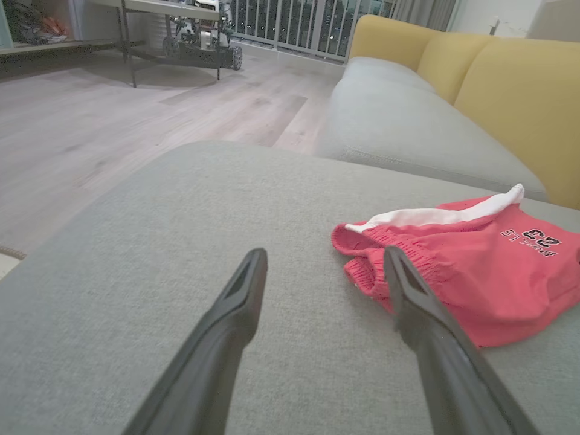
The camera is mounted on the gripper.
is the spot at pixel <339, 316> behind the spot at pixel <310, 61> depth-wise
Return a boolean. False
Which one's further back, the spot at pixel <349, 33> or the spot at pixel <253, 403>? The spot at pixel <349, 33>
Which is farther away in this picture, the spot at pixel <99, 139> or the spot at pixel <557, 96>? The spot at pixel <99, 139>
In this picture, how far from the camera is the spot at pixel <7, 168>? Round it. Approximately 101 cm
